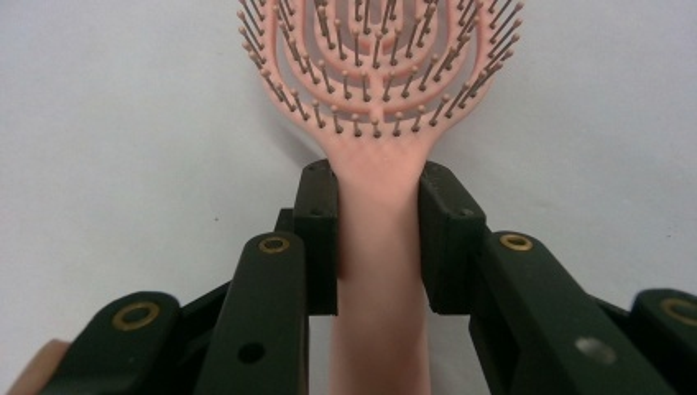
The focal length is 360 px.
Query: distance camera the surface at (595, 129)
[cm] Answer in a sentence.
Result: The surface at (595, 129) appears at a camera distance of 11.9 cm.
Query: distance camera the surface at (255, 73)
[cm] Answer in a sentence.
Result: The surface at (255, 73) appears at a camera distance of 13.0 cm.
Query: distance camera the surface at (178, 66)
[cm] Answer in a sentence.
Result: The surface at (178, 66) appears at a camera distance of 13.3 cm.
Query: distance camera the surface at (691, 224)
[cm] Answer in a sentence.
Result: The surface at (691, 224) appears at a camera distance of 11.2 cm.
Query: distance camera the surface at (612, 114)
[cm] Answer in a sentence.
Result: The surface at (612, 114) appears at a camera distance of 12.0 cm.
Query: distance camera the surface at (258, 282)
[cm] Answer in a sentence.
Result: The surface at (258, 282) appears at a camera distance of 6.2 cm.
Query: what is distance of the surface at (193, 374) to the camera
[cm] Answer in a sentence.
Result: From the viewpoint of this photo, the surface at (193, 374) is 6.2 cm away.
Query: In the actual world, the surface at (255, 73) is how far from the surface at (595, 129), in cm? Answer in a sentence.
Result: The vector from the surface at (255, 73) to the surface at (595, 129) has a length of 12.0 cm.
